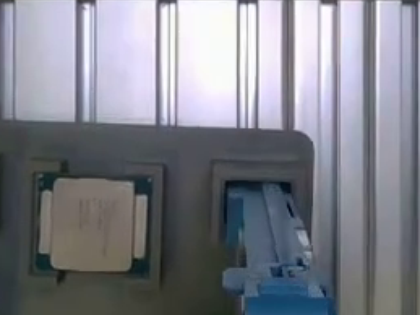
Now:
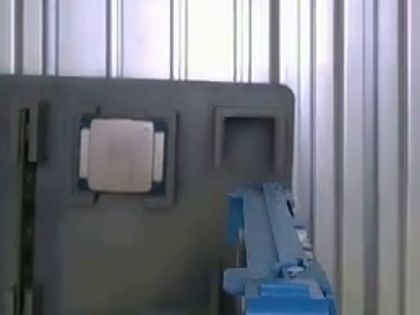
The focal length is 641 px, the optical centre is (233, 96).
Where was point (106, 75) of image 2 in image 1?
[75, 119]
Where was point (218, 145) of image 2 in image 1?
[215, 213]
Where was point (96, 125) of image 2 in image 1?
[61, 186]
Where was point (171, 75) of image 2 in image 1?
[157, 119]
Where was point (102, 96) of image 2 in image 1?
[70, 147]
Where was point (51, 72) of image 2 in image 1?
[6, 115]
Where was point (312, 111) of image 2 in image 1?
[335, 163]
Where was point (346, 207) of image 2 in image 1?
[378, 284]
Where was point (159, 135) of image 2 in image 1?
[141, 199]
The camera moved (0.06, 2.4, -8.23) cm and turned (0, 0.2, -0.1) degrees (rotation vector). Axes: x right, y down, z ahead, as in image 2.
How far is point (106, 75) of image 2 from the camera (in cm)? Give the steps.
Match in image 1: (75, 119)
Lens distortion: small
Corrected for the turn = (75, 119) rotated by (0, -0.2, 0.1) degrees = (73, 119)
Shift in y = 119 − 75 = 44 px
Pixels from centre = 119 − 96 = 23 px
Depth = (focal length × move down − pixels from centre × move ahead) ÷ shift = (641 × 2.4 − 23 × (-8.23)) ÷ 44 = (1538.4 − (-189.29)) ÷ 44 = 1727.69 ÷ 44 = 39.3 cm
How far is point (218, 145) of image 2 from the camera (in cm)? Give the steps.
Match in image 1: (215, 213)
Lens distortion: small
Corrected for the turn = (215, 213) rotated by (0, -0.2, 0.1) degrees = (213, 213)
Shift in y = 213 − 145 = 68 px
Pixels from centre = 213 − 96 = 117 px
Depth = (focal length × move down − pixels from centre × move ahead) ÷ shift = (641 × 2.4 − 117 × (-8.23)) ÷ 68 = (1538.4 − (-962.91)) ÷ 68 = 2501.31 ÷ 68 = 36.8 cm
